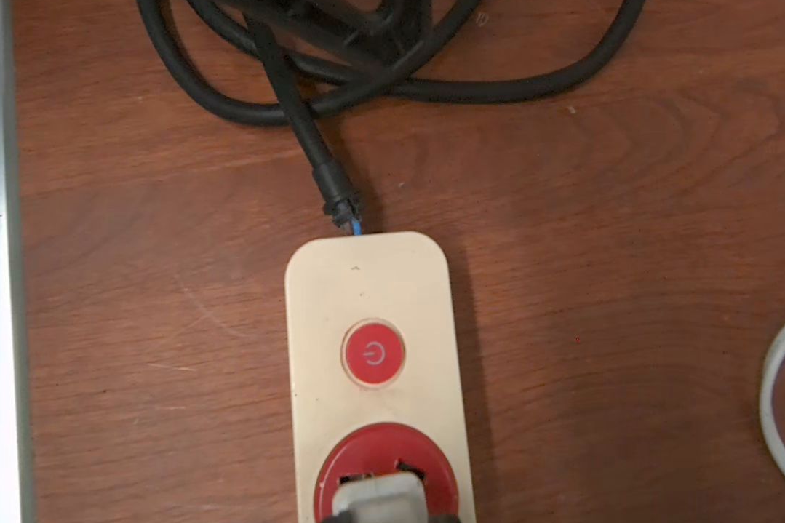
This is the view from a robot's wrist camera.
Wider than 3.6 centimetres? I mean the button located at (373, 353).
No.
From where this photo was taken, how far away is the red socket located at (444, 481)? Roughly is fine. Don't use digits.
Twelve centimetres.
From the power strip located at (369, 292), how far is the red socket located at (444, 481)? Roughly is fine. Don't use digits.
Five centimetres.
